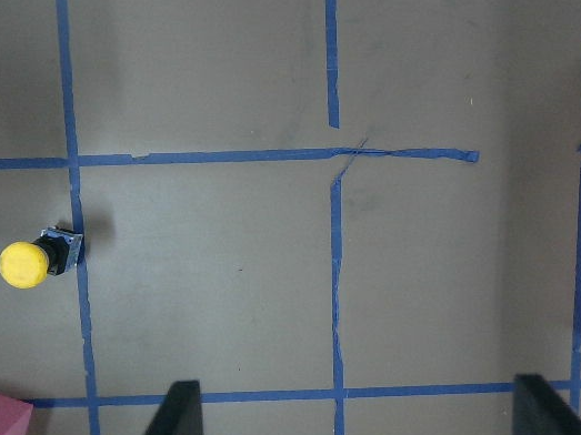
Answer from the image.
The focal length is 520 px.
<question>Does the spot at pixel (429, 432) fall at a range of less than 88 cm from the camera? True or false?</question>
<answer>true</answer>
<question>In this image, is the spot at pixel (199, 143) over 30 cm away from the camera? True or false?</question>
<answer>true</answer>
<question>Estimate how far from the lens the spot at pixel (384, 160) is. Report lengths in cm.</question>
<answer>about 47.8 cm</answer>
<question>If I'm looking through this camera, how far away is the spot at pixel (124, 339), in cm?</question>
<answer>about 51.3 cm</answer>
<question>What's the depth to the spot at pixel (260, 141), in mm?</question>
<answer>about 478 mm</answer>
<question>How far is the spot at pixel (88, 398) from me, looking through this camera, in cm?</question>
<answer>about 52.5 cm</answer>
